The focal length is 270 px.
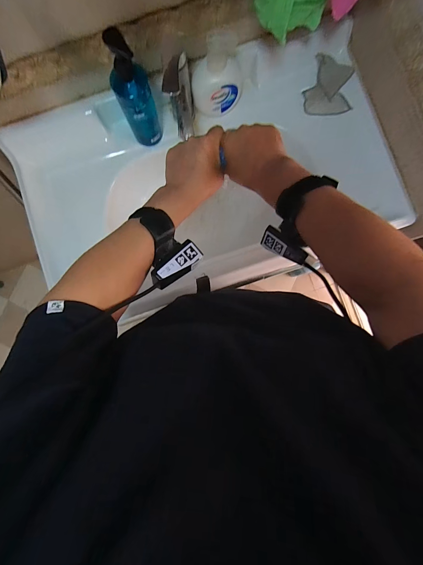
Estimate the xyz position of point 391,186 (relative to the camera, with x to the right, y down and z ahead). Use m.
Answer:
(0.393, -0.209, 0.588)

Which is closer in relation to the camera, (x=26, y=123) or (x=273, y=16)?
(x=273, y=16)

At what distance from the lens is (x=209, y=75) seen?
1.774 feet

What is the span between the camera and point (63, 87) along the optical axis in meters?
0.55

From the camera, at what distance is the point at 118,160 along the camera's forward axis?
2.068 feet

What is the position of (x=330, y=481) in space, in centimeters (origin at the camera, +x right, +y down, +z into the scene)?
(12.5, 20.8, 28.1)

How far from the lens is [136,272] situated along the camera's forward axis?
305 millimetres

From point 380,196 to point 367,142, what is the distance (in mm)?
124

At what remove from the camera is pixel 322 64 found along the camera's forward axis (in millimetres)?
601

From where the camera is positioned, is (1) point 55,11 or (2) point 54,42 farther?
(2) point 54,42

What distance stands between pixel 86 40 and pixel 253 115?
0.36 metres

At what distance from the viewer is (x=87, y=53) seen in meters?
0.49

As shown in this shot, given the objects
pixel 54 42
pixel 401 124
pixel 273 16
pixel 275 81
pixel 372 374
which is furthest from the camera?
pixel 275 81

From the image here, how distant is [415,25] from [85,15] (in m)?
0.55

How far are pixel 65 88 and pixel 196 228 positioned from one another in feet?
1.32

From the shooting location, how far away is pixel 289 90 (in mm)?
623

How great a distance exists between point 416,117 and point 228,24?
40.1 centimetres

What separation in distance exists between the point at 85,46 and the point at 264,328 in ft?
1.88

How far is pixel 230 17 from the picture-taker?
508 millimetres

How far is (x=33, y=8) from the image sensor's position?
39.4 centimetres

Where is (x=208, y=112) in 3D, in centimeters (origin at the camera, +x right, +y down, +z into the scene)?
(-0.7, -37.4, 59.2)

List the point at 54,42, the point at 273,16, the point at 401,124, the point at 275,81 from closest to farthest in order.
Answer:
the point at 273,16
the point at 54,42
the point at 401,124
the point at 275,81
